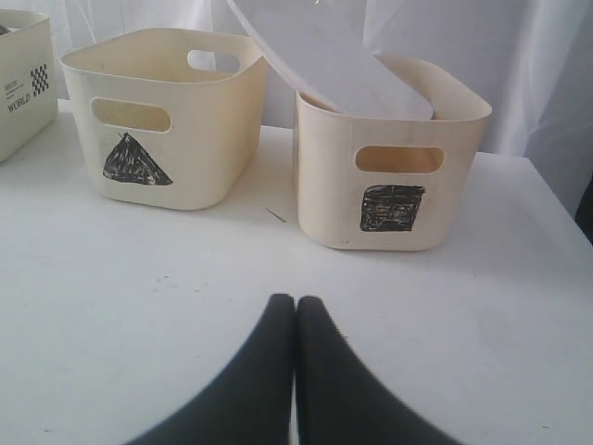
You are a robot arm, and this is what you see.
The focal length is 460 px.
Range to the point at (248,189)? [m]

0.575 m

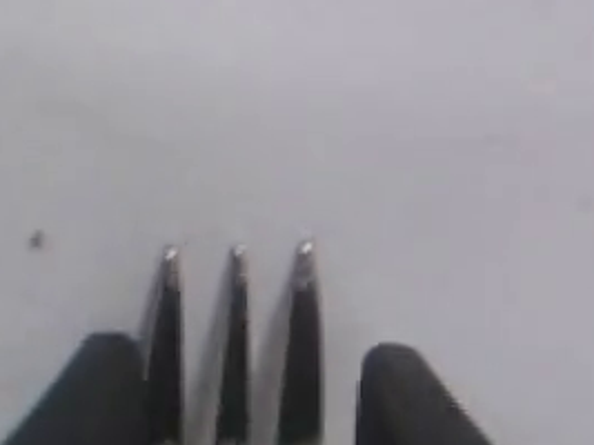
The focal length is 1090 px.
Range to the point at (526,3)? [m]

0.133 m

